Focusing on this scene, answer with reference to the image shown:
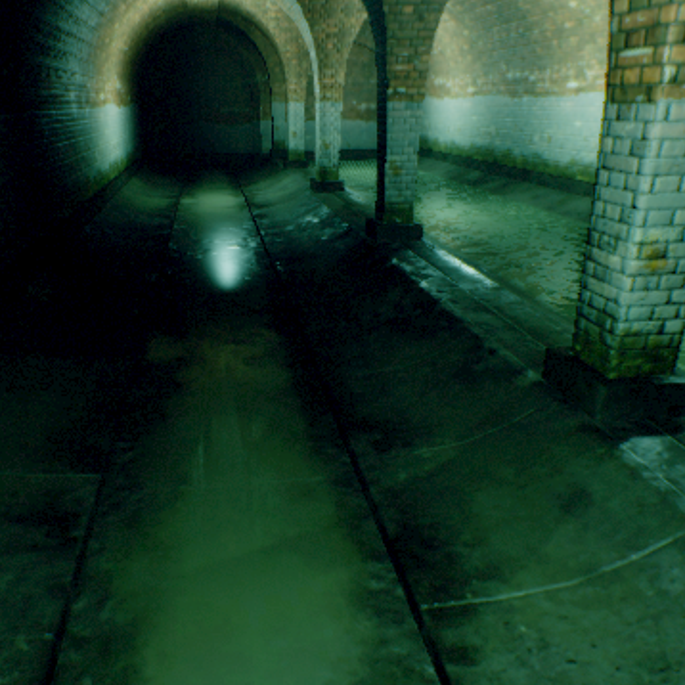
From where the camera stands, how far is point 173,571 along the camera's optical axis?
320cm

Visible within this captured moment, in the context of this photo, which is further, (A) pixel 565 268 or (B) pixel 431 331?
(A) pixel 565 268

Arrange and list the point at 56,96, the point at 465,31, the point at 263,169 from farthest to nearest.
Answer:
the point at 263,169 → the point at 465,31 → the point at 56,96

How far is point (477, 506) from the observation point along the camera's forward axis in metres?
3.61

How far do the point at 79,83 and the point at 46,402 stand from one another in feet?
25.6

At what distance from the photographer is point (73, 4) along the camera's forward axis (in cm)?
848

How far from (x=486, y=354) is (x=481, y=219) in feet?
27.7

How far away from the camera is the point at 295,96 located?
16.9 meters

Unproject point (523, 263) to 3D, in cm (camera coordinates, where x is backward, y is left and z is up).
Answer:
(-951, -259, 120)

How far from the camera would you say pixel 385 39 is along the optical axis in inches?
299

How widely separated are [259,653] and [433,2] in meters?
7.33

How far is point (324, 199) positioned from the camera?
12.1 m

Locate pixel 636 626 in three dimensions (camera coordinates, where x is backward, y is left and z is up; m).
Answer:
(-2.80, -1.19, -1.18)

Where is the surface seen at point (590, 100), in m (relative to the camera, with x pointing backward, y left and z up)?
(-12.34, -4.62, 4.65)

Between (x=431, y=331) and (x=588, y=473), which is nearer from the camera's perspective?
(x=588, y=473)

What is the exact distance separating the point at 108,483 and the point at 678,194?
12.4 feet

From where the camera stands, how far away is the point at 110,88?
1331cm

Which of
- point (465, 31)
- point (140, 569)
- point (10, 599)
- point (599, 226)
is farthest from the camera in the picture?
point (465, 31)

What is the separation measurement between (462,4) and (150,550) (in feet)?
51.7

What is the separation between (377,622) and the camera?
9.86 feet

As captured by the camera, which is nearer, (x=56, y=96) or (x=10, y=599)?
(x=10, y=599)

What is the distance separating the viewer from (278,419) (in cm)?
477

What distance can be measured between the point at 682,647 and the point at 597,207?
7.85ft
